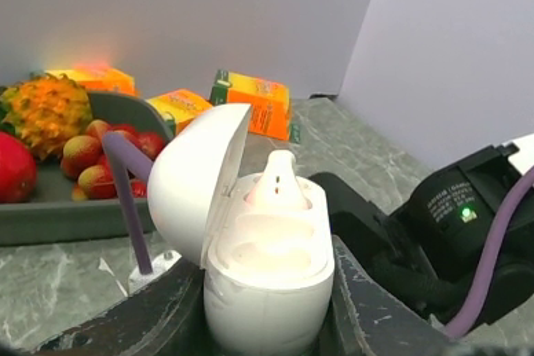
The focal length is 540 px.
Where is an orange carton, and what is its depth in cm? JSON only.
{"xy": [267, 96], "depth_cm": 86.3}
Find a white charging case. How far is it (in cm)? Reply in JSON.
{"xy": [262, 245], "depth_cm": 11.0}
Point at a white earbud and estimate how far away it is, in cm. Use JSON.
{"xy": [277, 190], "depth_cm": 12.5}
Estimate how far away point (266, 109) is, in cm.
87.0
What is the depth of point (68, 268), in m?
0.54
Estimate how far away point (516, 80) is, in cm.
85.7
